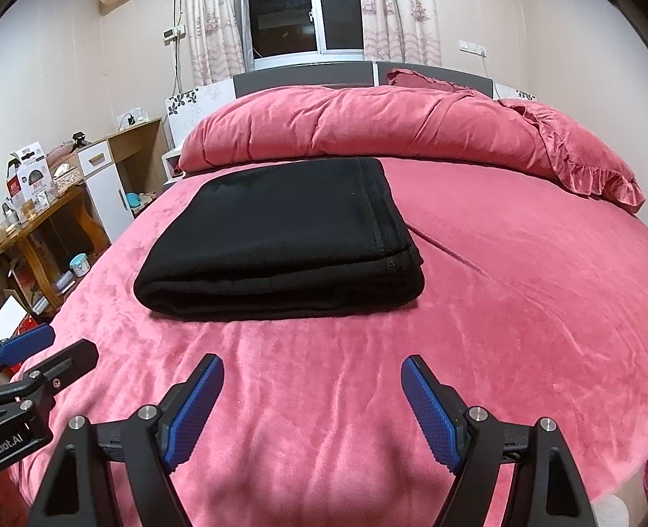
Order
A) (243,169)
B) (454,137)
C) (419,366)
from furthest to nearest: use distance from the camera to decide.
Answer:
(243,169), (454,137), (419,366)

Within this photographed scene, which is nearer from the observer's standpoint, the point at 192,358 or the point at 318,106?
the point at 192,358

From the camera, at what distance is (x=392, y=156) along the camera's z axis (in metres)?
0.67

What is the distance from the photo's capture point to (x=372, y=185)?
0.937 ft

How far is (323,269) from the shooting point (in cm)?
21.6

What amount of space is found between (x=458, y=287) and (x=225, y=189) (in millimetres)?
311

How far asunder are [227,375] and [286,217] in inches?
6.12

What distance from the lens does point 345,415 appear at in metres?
0.17

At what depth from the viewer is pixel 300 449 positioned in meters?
0.15

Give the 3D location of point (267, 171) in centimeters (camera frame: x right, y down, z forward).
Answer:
(-7.6, -12.6, 34.9)

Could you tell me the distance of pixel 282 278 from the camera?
22.3cm

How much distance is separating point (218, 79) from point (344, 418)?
6.728ft

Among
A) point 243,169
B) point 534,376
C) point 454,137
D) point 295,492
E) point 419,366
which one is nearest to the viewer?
point 419,366

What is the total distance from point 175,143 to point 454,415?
2.19 metres

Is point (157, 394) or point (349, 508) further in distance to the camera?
point (157, 394)

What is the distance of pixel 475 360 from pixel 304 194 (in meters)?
0.24

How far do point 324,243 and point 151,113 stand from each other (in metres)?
2.29

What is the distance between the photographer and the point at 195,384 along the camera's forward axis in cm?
8.4

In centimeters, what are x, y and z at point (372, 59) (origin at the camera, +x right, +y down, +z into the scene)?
(34.6, -139.2, 143.0)

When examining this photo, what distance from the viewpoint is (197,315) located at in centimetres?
25.2

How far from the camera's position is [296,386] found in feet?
0.64

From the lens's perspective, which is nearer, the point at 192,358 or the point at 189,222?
the point at 192,358

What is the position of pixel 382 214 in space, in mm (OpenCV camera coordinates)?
(53, -45, 241)
